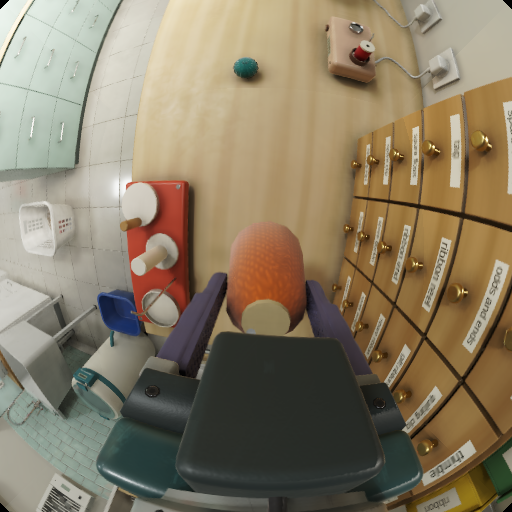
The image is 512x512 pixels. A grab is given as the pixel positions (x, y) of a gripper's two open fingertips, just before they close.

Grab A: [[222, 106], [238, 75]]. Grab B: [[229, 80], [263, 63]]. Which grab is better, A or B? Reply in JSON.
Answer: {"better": "B", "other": "finger_hits_object"}

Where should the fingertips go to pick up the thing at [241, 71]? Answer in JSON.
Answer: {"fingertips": [[229, 74], [263, 69]]}

